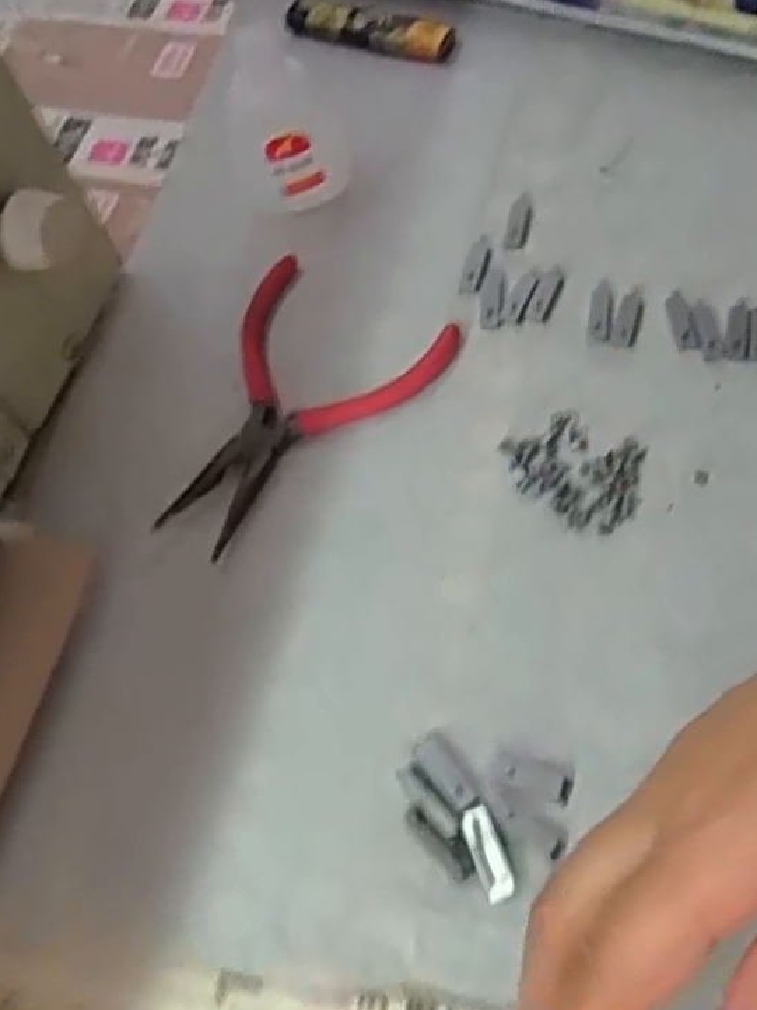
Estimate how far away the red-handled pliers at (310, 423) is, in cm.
38.1
